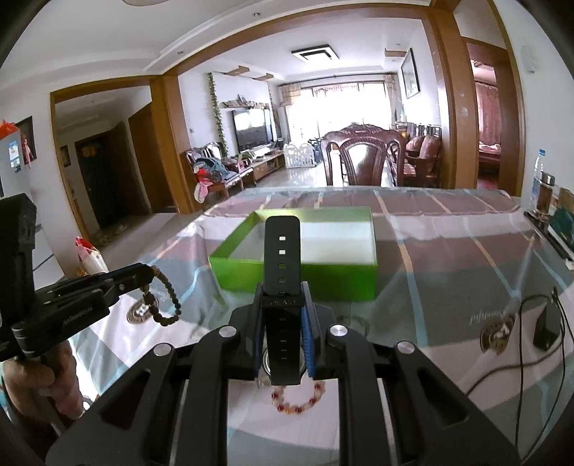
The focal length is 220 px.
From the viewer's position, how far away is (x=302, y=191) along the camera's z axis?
844 millimetres

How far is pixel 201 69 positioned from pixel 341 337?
14.524ft

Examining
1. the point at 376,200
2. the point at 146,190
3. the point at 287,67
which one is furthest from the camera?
the point at 287,67

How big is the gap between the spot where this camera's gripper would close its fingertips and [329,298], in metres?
0.22

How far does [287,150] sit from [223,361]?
5351 mm

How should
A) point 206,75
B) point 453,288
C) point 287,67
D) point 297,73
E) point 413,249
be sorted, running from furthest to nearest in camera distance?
point 297,73
point 287,67
point 206,75
point 413,249
point 453,288

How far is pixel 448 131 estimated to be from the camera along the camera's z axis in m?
1.60

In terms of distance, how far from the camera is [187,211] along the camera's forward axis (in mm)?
3368

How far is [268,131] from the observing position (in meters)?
5.29

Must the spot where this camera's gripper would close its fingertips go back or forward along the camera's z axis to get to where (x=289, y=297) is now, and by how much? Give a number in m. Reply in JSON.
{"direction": "back", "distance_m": 0.022}

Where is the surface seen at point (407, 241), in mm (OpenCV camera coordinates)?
(270, 18, 432)

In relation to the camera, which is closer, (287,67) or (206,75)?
(206,75)

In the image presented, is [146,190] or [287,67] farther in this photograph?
[287,67]

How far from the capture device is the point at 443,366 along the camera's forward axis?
0.592ft

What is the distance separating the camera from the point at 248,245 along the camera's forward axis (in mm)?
492

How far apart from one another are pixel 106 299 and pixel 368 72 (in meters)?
6.35

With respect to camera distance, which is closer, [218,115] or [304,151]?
[218,115]

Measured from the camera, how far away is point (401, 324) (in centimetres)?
25.9

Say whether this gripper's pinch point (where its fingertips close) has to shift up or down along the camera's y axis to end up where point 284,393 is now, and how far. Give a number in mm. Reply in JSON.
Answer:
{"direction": "down", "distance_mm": 149}

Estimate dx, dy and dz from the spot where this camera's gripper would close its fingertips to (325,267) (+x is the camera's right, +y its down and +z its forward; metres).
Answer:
(0.057, 0.012, 0.172)

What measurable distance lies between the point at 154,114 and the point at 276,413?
3.80 metres

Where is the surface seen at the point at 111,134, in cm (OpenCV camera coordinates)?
(-365.9, -209.3, 325.5)

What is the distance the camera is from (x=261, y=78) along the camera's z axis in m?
4.49

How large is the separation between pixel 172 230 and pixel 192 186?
2.734ft

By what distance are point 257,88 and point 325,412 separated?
5950 millimetres

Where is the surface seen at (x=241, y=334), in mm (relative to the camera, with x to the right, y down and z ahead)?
(-16, 39, 77)

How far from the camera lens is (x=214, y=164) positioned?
3135 millimetres
